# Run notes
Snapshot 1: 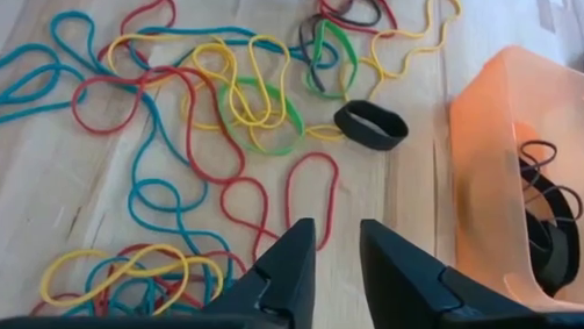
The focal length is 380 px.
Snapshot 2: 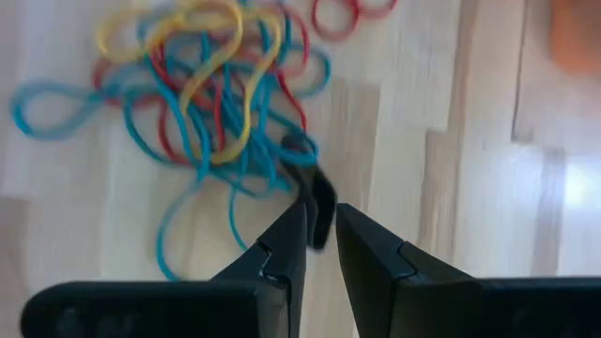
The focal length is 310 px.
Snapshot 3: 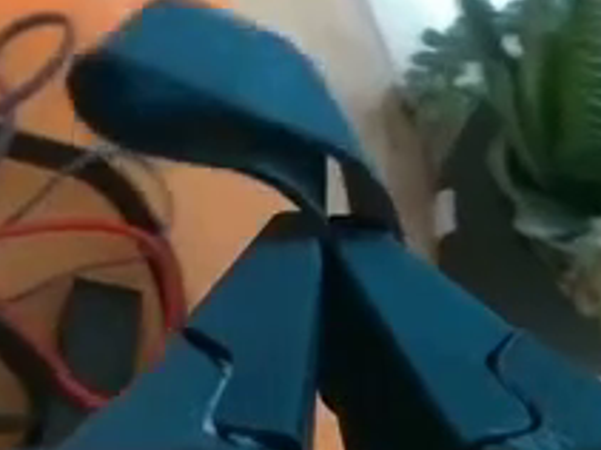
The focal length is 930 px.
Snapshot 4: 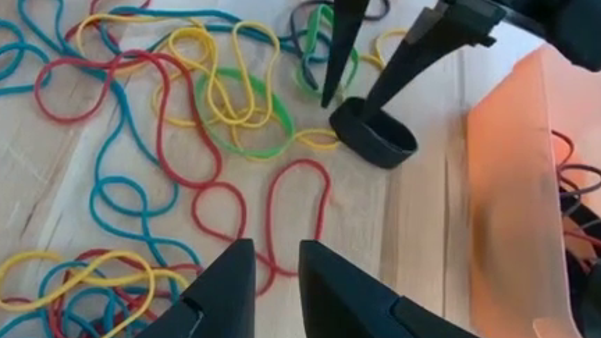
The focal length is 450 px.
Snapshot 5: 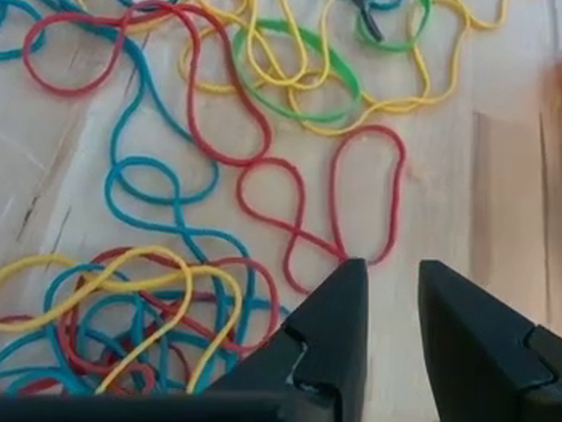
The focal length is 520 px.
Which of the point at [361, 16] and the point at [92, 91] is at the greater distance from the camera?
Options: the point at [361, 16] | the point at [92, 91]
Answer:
the point at [361, 16]
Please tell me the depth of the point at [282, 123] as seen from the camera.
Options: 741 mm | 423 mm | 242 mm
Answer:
242 mm
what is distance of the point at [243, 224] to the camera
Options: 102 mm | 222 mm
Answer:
222 mm
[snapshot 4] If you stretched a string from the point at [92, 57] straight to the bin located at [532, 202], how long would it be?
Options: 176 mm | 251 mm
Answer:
251 mm
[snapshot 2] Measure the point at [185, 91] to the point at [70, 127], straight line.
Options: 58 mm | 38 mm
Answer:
58 mm
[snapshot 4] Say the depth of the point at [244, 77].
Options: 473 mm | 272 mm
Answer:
272 mm
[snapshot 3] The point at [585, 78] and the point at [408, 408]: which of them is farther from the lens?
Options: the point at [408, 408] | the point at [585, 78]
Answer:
the point at [585, 78]
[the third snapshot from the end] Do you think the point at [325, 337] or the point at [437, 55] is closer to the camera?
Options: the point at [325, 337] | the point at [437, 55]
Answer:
the point at [325, 337]
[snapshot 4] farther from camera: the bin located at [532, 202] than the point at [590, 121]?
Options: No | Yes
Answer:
No
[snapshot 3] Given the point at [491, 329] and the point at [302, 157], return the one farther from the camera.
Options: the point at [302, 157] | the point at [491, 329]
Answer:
the point at [302, 157]
